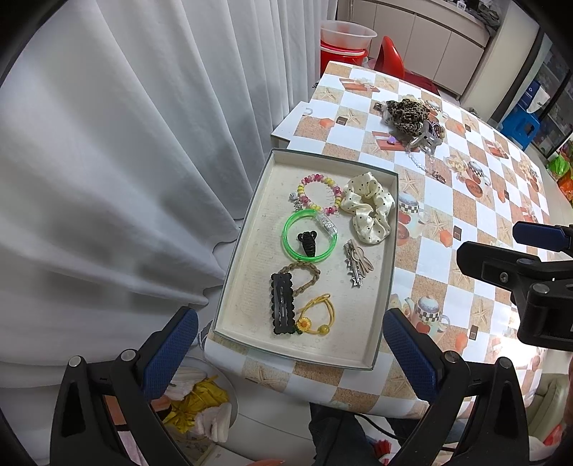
<question>If this photo were flipped top to bottom, would the scalloped black clip appear to the right or left of the cream scrunchie?</question>
<answer>Left.</answer>
<question>In the camera image, is it false that the cream scrunchie isn't on the scalloped black clip's right?</question>
<answer>Yes.</answer>
